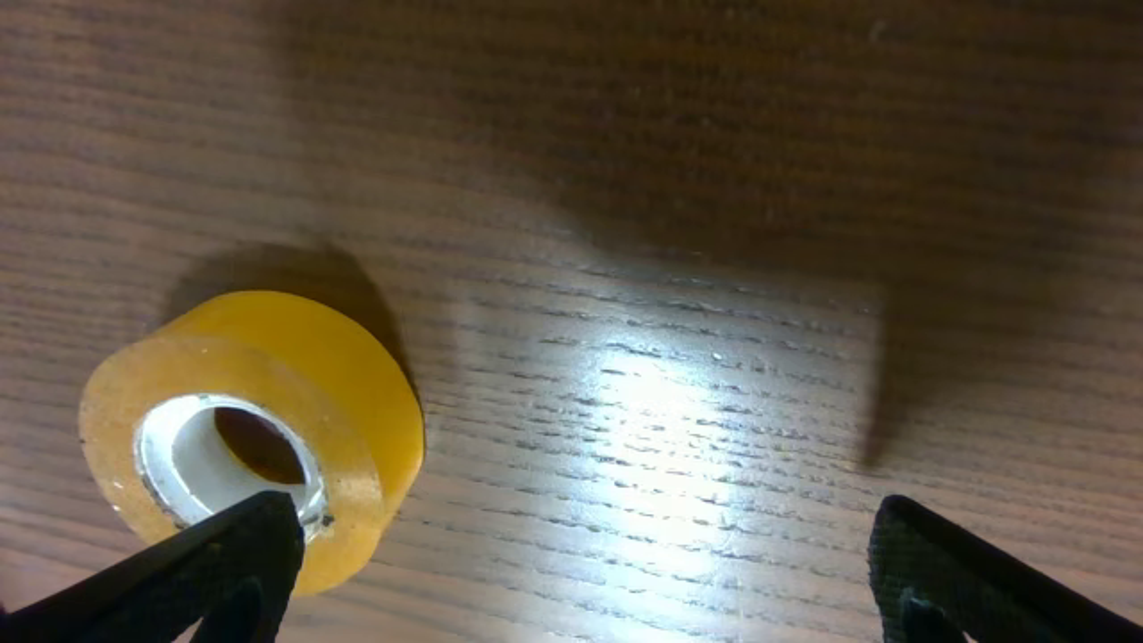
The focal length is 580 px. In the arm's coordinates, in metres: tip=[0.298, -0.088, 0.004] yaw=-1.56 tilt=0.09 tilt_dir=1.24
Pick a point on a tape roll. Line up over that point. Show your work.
Tape roll: pixel (256, 400)
Where the gripper would land: (579, 464)
Offset right in the image ≈ -0.048 m
Offset up in the image ≈ 0.022 m
Image right, in the arm's axes = (cos(yaw), sin(yaw)) = (cos(-1.56), sin(-1.56)) = (0.011, -1.000)
Image up, in the arm's axes = (-sin(yaw), cos(yaw)) = (1.000, 0.011)
Move = offset right * image right + offset up * image up = -0.048 * (0.011, -1.000) + 0.022 * (1.000, 0.011) = (0.021, 0.048) m
Target = tip + move = (0.298, -0.088) + (0.021, 0.048) = (0.319, -0.040) m
Distance to move = sqrt(0.021^2 + 0.048^2) = 0.052 m
Lined up before moving (within 0.02 m)? 0.052 >= 0.02, so no
